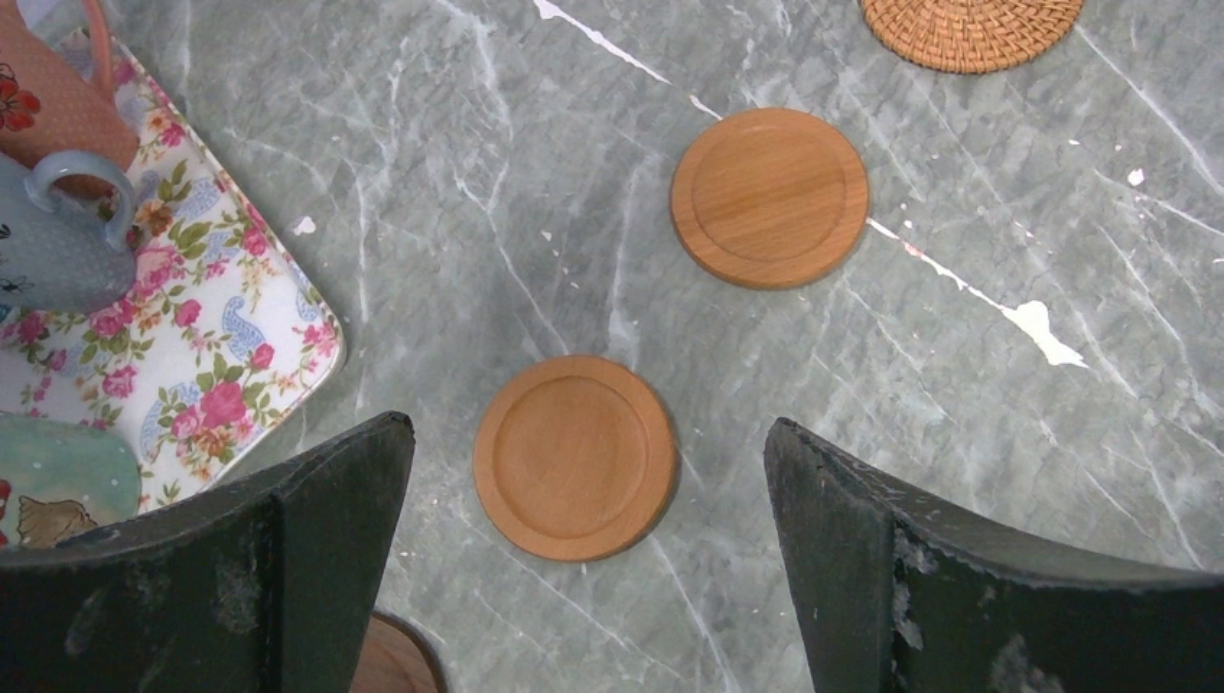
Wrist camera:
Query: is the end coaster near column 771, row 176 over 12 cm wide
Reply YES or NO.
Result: NO
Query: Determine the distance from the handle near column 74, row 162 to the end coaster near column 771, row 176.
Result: About 31.6 cm
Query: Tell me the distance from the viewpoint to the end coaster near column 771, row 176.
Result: About 29.0 cm
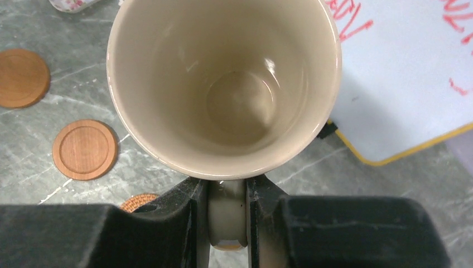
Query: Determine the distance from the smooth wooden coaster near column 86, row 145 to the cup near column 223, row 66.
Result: About 29.5 cm
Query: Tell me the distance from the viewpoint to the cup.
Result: About 16.5 cm
